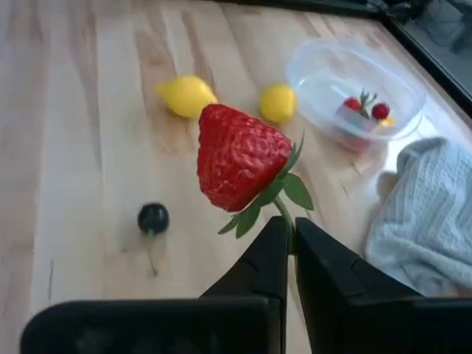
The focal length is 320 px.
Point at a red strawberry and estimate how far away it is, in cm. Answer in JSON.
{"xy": [245, 148], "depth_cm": 11.3}
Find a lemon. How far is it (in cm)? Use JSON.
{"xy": [186, 93], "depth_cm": 31.8}
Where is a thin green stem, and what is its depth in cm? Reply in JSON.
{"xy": [291, 237], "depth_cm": 9.3}
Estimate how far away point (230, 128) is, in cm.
11.9
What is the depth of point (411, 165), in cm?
33.8
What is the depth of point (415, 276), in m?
0.281
